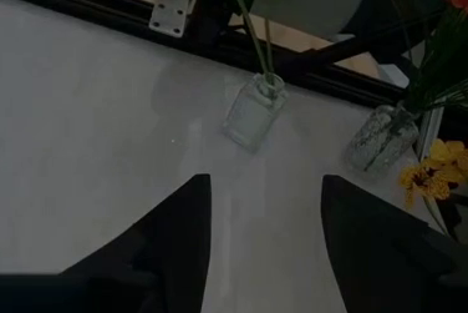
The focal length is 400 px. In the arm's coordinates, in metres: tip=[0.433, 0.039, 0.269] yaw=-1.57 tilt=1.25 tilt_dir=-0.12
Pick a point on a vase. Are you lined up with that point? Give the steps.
Vase: at (382, 137)
Going straight down, the gripper lands: below the image
Gap right in the image ≈ 0.257 m
Gap up in the image ≈ 0.318 m
Image right, in the arm's axes = (cos(yaw), sin(yaw)) = (cos(-1.57), sin(-1.57)) = (0.001, -1.000)
Image up, in the arm's axes = (-sin(yaw), cos(yaw)) = (1.000, 0.001)
Move = gap right * image right + gap up * image up = 0.257 * (0.001, -1.000) + 0.318 * (1.000, 0.001) = (0.318, -0.257) m
New position = tip + move = (0.433, 0.039) + (0.318, -0.257) = (0.751, -0.218) m
Length of the move = sqrt(0.318^2 + (-0.257)^2) = 0.409 m
Lined up (within 0.02 m)? 0.409 >= 0.02, so no
